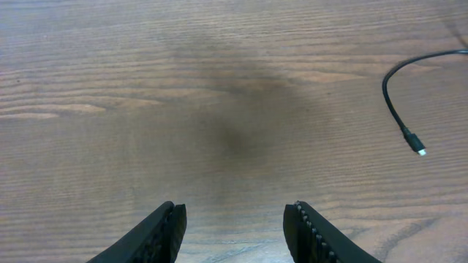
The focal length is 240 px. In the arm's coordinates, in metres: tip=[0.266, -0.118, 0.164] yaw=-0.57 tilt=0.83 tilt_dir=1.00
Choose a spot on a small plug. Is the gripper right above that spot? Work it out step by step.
Small plug: at (417, 145)
Where the gripper would land: (234, 221)
Offset right in the image ≈ 0.218 m
Offset up in the image ≈ 0.085 m
Image right, in the arm's axes = (cos(yaw), sin(yaw)) = (cos(-0.57), sin(-0.57)) = (0.842, -0.540)
Image up, in the arm's axes = (-sin(yaw), cos(yaw)) = (0.540, 0.842)
Move = offset right × image right + offset up × image up = 0.218 × (0.842, -0.540) + 0.085 × (0.540, 0.842) = (0.229, -0.046) m
Goal = tip + move = (0.266, -0.118) + (0.229, -0.046) = (0.495, -0.164) m
Length of the move = √(0.229² + (-0.046)²) = 0.234 m
Lined up (within 0.02 m)? 0.234 ≥ 0.02, so no
